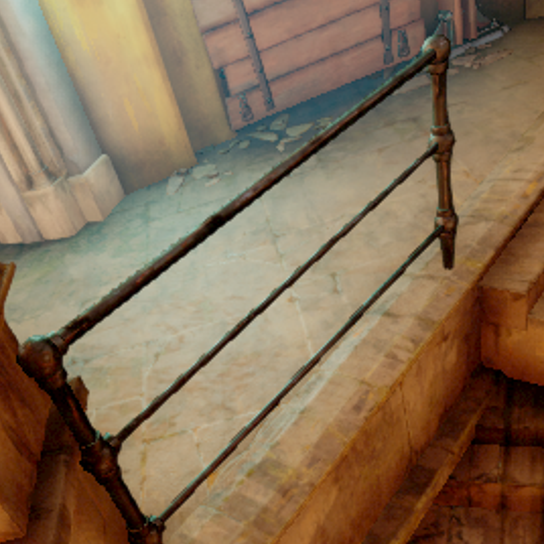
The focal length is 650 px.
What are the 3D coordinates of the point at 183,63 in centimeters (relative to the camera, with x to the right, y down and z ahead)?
(-67, -147, 510)

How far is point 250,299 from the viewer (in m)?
3.38

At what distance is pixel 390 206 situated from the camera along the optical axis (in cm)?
383

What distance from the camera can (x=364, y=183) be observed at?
4.16m

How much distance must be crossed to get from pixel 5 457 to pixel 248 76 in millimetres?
4353

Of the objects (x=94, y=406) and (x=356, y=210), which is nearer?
(x=94, y=406)

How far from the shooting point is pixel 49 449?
155cm

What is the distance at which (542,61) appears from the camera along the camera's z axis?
505 centimetres

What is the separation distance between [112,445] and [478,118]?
11.9ft

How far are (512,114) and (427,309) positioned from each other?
2.10m

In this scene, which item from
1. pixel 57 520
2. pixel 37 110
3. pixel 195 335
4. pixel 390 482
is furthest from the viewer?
pixel 37 110

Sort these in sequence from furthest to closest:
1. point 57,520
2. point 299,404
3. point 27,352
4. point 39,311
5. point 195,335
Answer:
point 39,311, point 195,335, point 299,404, point 27,352, point 57,520

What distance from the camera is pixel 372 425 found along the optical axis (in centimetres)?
259

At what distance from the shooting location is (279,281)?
136 inches

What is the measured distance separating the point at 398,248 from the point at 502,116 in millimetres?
1557

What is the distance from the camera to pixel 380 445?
268 cm

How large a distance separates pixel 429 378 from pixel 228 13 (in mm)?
3289

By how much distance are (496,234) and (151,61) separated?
108 inches

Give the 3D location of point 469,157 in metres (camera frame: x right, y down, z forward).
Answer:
(1.16, -0.64, 4.09)

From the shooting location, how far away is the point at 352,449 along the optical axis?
2.49m

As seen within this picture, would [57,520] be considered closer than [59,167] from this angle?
Yes

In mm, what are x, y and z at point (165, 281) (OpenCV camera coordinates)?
(-622, 80, 3773)

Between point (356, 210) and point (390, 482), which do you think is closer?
point (390, 482)
